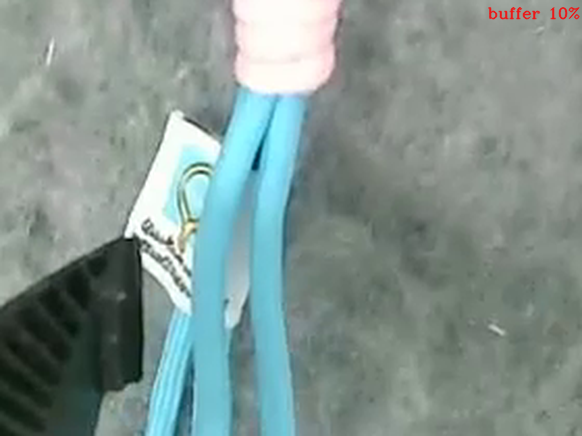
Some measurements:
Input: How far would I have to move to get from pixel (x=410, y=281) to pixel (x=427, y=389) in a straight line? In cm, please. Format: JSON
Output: {"result_cm": 2}
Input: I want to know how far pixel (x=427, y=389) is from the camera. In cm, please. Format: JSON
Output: {"result_cm": 19}
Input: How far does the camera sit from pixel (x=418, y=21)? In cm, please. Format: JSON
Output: {"result_cm": 17}
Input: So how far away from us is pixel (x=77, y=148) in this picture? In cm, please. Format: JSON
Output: {"result_cm": 17}
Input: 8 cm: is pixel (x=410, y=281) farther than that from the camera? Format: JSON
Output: {"result": true}
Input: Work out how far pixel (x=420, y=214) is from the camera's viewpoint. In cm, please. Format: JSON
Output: {"result_cm": 18}
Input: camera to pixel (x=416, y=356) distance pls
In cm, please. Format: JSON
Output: {"result_cm": 18}
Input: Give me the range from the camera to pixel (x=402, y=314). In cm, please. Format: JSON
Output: {"result_cm": 18}
